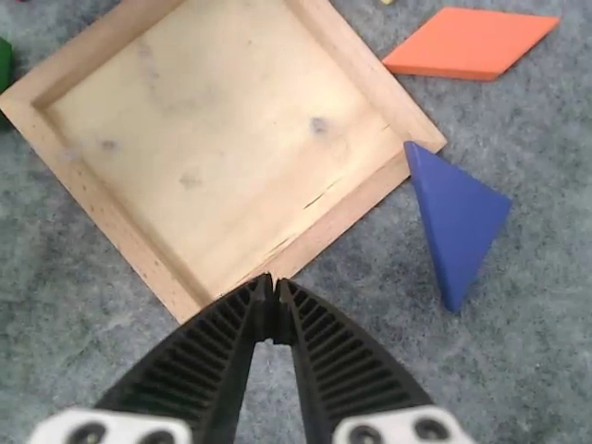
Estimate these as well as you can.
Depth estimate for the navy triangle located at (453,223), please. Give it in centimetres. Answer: approx. 16.1 centimetres
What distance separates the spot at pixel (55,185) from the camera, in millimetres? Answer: approx. 169 millimetres
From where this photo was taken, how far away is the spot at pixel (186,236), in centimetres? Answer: approx. 16.7 centimetres
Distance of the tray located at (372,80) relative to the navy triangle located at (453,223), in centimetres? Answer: approx. 6.5 centimetres
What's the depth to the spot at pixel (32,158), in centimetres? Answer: approx. 16.9 centimetres
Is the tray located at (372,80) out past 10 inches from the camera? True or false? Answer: false
